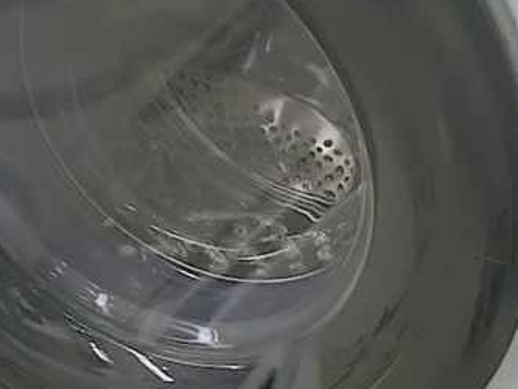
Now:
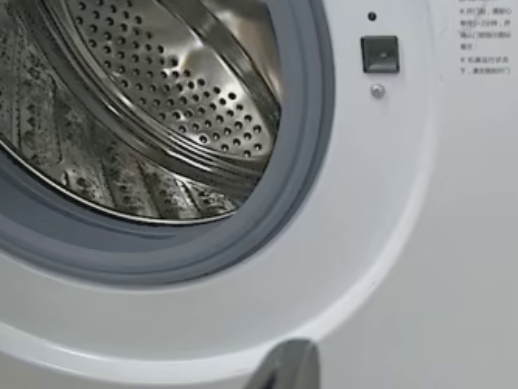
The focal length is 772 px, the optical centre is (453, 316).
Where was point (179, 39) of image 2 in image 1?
[272, 96]
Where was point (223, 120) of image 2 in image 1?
[322, 166]
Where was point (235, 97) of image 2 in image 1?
[331, 143]
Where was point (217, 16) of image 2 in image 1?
[305, 69]
